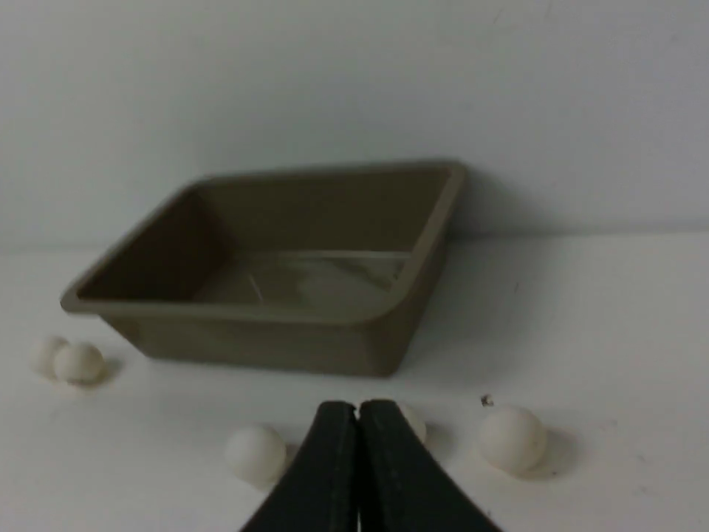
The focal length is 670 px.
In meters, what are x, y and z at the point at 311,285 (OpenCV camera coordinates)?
(-0.041, 0.019, 0.631)

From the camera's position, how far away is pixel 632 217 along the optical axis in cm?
57.0

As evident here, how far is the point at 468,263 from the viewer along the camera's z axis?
603 mm

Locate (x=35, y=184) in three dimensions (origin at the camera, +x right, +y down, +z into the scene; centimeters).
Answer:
(-37.9, -9.7, 79.0)

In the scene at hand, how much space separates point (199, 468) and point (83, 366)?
0.175m

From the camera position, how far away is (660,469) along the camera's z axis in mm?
382

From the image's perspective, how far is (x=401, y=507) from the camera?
81 millimetres

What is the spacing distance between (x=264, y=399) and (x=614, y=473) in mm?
255

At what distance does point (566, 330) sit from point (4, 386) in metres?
0.506

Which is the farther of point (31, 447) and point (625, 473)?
point (31, 447)

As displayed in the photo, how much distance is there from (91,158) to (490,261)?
1.455 ft

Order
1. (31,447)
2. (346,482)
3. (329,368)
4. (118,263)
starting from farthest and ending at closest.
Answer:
(118,263), (31,447), (329,368), (346,482)

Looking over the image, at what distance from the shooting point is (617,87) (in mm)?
507

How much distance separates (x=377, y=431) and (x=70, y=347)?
21.72 inches

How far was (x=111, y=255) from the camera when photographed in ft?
1.968

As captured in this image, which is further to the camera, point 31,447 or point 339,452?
point 31,447

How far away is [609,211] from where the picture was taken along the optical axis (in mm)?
572

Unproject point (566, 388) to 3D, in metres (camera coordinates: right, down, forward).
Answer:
(0.141, 0.081, 0.449)

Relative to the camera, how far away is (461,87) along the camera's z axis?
0.544 metres

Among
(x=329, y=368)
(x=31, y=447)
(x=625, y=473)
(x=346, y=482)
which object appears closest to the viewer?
(x=346, y=482)

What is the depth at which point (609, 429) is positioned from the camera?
0.413 metres

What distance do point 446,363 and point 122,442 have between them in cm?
25.8

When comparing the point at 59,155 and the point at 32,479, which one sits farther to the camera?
the point at 59,155
